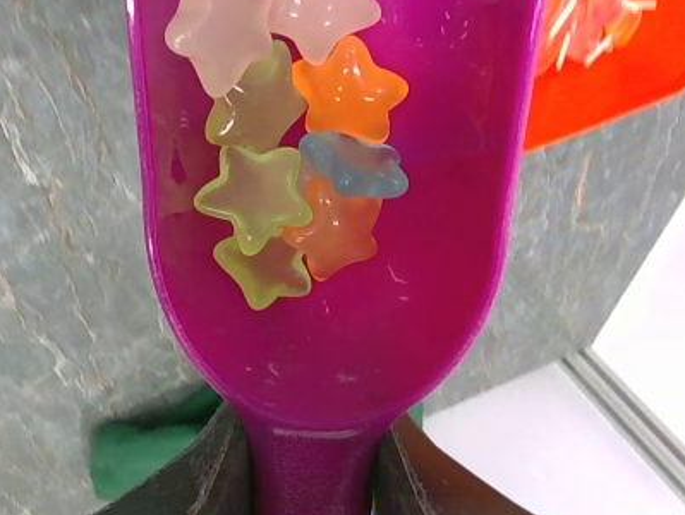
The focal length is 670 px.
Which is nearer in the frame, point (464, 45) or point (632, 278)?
point (464, 45)

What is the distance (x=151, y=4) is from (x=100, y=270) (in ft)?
0.805

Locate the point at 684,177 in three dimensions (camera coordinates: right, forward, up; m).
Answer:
(0.288, 0.577, 0.067)

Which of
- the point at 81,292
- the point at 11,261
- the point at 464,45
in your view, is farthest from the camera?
the point at 81,292

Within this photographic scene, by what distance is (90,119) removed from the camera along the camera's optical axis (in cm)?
26.9

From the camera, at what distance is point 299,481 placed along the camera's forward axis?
113 mm

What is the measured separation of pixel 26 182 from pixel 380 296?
0.215 m

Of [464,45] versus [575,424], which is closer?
[464,45]

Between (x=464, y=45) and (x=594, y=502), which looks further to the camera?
(x=594, y=502)

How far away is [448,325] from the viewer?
0.355 ft

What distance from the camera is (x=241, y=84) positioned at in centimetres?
10.1

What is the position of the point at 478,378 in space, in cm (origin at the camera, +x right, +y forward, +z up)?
(13.0, 64.3, -11.7)

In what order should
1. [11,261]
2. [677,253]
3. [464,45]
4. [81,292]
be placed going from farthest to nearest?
[677,253] > [81,292] > [11,261] > [464,45]

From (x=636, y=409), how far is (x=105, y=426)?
0.563 metres

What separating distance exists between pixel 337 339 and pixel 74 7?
189mm

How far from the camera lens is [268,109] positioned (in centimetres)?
10.3

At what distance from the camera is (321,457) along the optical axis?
4.42 inches

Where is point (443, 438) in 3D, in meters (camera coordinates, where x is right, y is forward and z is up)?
(0.102, 0.666, -0.183)

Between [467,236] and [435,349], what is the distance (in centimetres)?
1.9

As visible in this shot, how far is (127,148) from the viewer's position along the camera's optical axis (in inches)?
11.27

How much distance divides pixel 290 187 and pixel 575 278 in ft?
1.784

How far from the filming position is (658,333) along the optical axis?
2.235ft

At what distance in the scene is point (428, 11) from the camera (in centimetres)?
9.9
